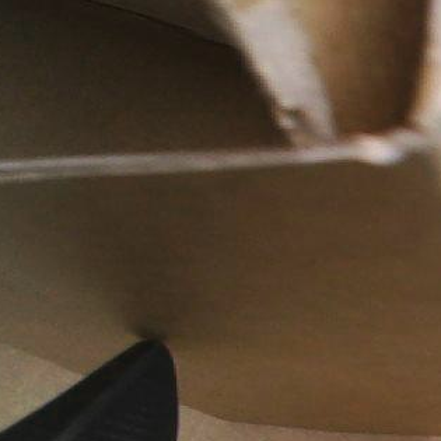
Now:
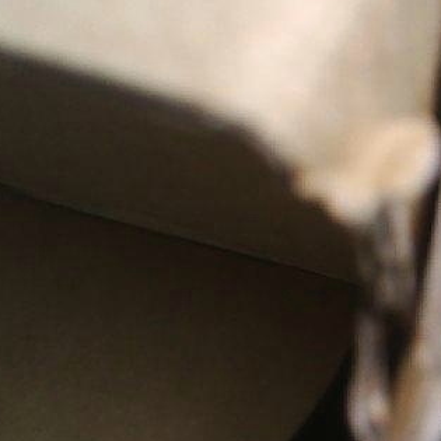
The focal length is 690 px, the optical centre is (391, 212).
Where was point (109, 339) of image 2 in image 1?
[142, 94]
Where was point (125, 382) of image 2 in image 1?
[160, 129]
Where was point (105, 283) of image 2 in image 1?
[132, 47]
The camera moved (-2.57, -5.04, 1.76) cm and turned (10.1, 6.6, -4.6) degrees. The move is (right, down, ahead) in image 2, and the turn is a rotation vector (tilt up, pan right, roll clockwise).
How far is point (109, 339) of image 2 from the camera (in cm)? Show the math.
Same point in image 1: (142, 94)
Lens distortion: small
Corrected for the turn = (142, 94) rotated by (-10.1, -6.6, 4.6) degrees = (59, 191)
Parallax in y = 191 - 339 = -148 px
Pixels from centre = 191 - 212 = -21 px
Depth = (focal length * move down - pixels from centre * move ahead) / parallax = (690 * (-5.04) - (-21) * 1.76) / (-148) = (-3477.6 - (-36.96)) / (-148) = -3440.64 / (-148) = 23.2 cm
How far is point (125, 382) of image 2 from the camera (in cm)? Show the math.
Same point in image 1: (160, 129)
Lens distortion: small
Corrected for the turn = (160, 129) rotated by (-10.1, -6.6, 4.6) degrees = (73, 228)
Parallax in y = 228 - 382 = -154 px
Pixels from centre = 228 - 212 = 16 px
Depth = (focal length * move down - pixels from centre * move ahead) / parallax = (690 * (-5.04) - 16 * 1.76) / (-154) = (-3477.6 - 28.16) / (-154) = -3505.76 / (-154) = 22.8 cm
